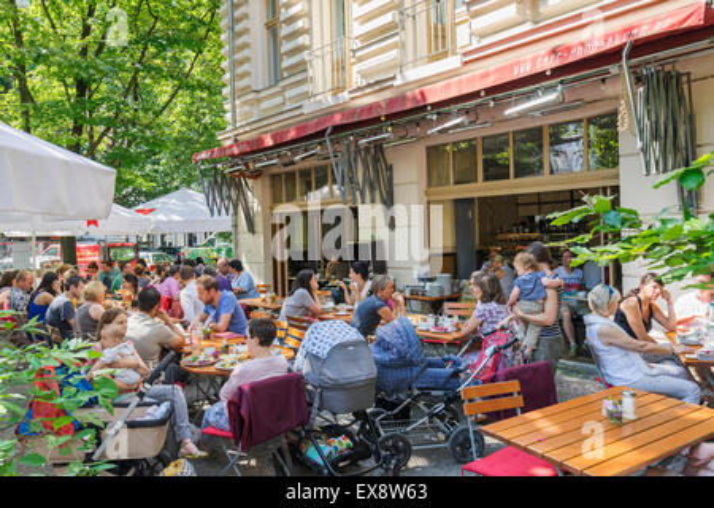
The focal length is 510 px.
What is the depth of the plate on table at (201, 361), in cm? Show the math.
Endpoints: (182, 362), (216, 360)
Physical size: about 34.8 cm
Size in the image = sqrt((216 - 182)^2 + (362 - 360)^2) = 34 px
Distance from the camera = focal length * physical size / size in the image = 510 * 34.8 / 34 = 522.0 cm
